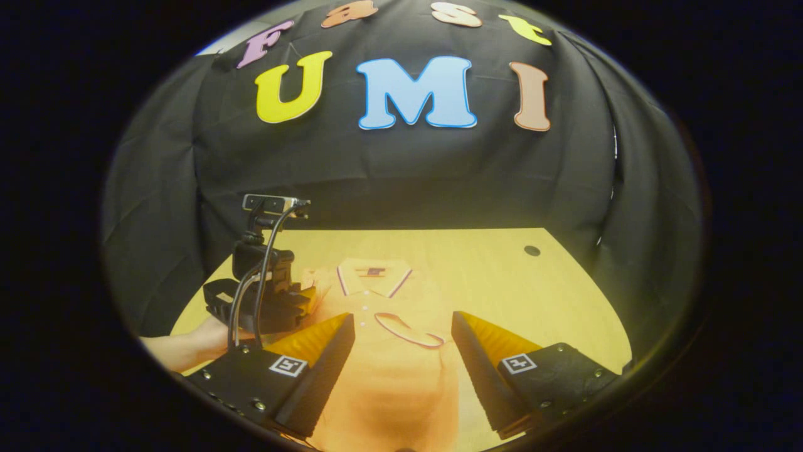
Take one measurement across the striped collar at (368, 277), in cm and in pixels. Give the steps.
True size: about 15.4 cm
Endpoints: (338, 276), (406, 279)
Apparent size = sqrt((406 - 338)^2 + (279 - 276)^2) = 68 px
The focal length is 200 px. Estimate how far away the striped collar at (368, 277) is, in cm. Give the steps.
Depth = focal length * true size / apparent size = 200 * 15.4 / 68 = 45.3 cm
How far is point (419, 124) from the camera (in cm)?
50.8
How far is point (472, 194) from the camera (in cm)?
59.9
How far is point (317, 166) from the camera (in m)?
0.576
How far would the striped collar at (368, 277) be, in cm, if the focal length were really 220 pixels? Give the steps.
Depth = focal length * true size / apparent size = 220 * 15.4 / 68 = 49.8 cm
